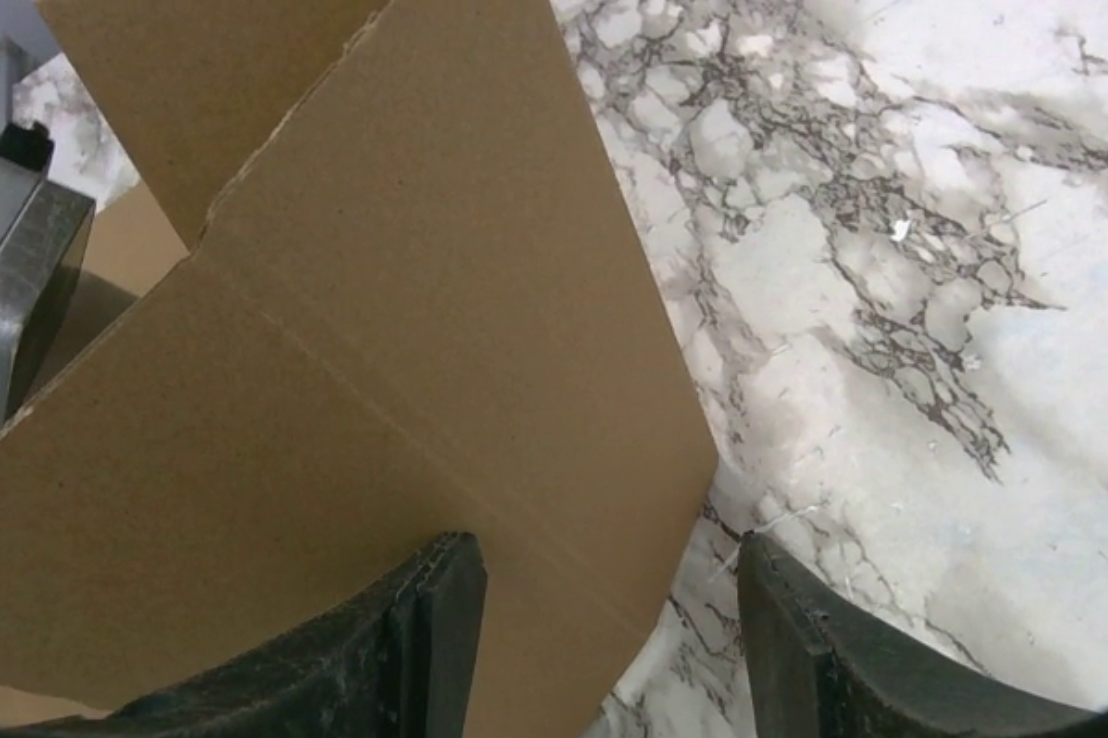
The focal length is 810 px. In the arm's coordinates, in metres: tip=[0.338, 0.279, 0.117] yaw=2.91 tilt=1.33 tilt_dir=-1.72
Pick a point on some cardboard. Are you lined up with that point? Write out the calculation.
Cardboard: at (391, 375)
Where the gripper would land, going straight down: (731, 651)
Error right in the image ≈ -0.019 m
Error up in the image ≈ 0.017 m
Image right, in the arm's axes = (cos(yaw), sin(yaw)) = (cos(2.91), sin(2.91)) = (-0.973, 0.230)
Image up, in the arm's axes = (-sin(yaw), cos(yaw)) = (-0.230, -0.973)
Move = error right · image right + error up · image up = -0.019 · (-0.973, 0.230) + 0.017 · (-0.230, -0.973) = (0.015, -0.021) m
Target = tip + move = (0.338, 0.279) + (0.015, -0.021) = (0.353, 0.258) m
Distance to move = √(0.015² + (-0.021)²) = 0.026 m
Lined up (within 0.02 m)? 0.026 ≥ 0.02, so no
